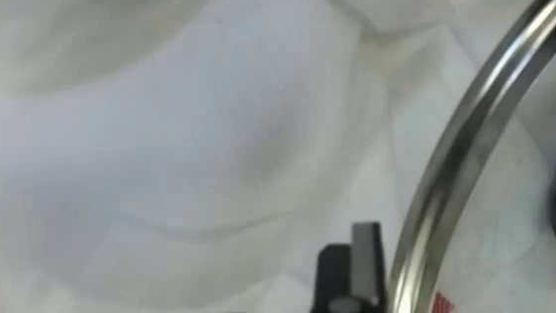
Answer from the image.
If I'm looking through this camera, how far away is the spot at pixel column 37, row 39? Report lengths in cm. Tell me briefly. 19.7 cm or so.
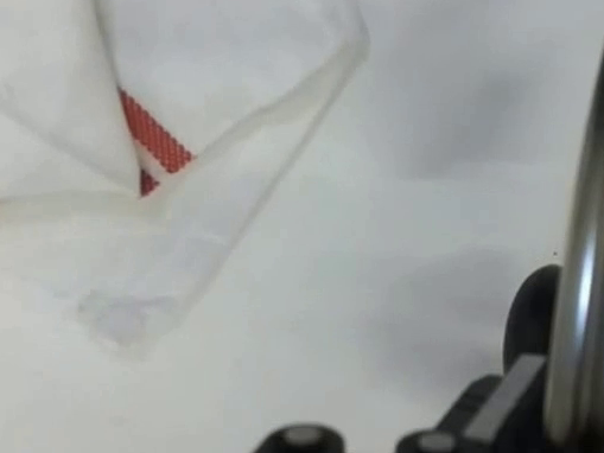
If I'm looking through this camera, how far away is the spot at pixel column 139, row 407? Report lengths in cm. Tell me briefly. 32.4 cm or so.
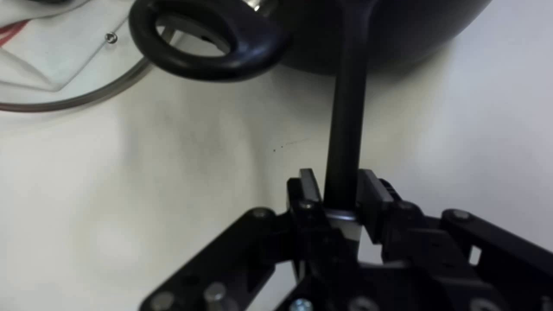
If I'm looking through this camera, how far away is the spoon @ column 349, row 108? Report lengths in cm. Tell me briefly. 15.6 cm or so.
